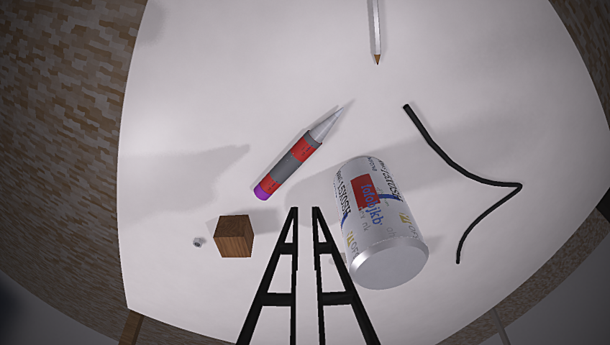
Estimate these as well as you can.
| fingertip-to-nut lateral offset | left 5.7 inches |
| Euclidean distance to the can from fingertips | 2.6 inches |
| the cube side-to-side offset from the fingertips | left 3.1 inches |
| forward fingertip travel left to pixel x=484, y=251 | 4.6 inches |
